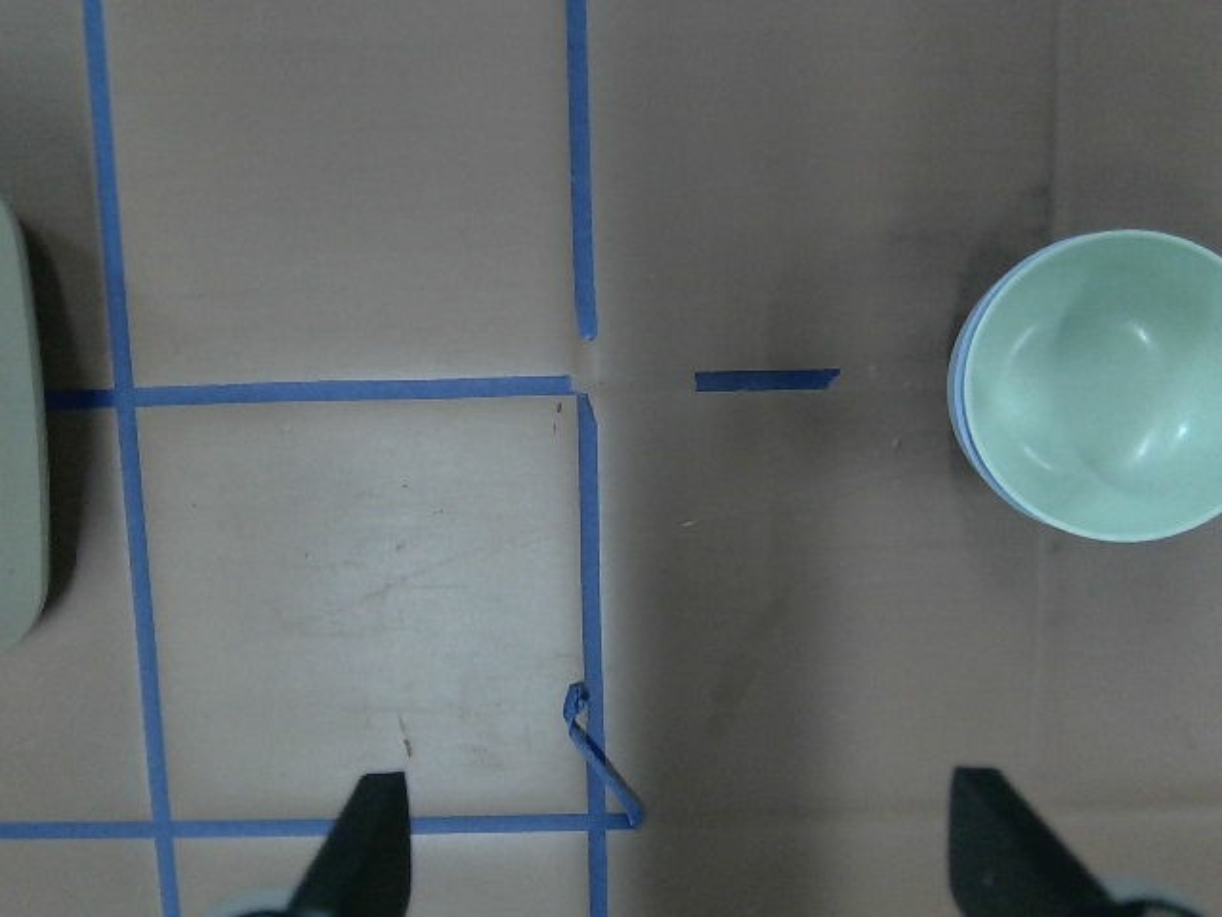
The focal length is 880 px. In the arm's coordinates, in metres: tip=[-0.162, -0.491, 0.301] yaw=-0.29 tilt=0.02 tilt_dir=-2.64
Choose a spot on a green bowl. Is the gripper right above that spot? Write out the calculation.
Green bowl: pixel (1093, 367)
Where the gripper would land: (646, 503)
Error right in the image ≈ 0.225 m
Error up in the image ≈ 0.069 m
Image right, in the arm's axes = (cos(yaw), sin(yaw)) = (cos(-0.29), sin(-0.29)) = (0.958, -0.286)
Image up, in the arm's axes = (-sin(yaw), cos(yaw)) = (0.286, 0.958)
Move = error right × image right + error up × image up = 0.225 × (0.958, -0.286) + 0.069 × (0.286, 0.958) = (0.235, 0.002) m
Goal = tip + move = (-0.162, -0.491) + (0.235, 0.002) = (0.073, -0.489) m
Length of the move = √(0.235² + 0.002²) = 0.235 m
Lined up (within 0.02 m)? 0.235 ≥ 0.02, so no
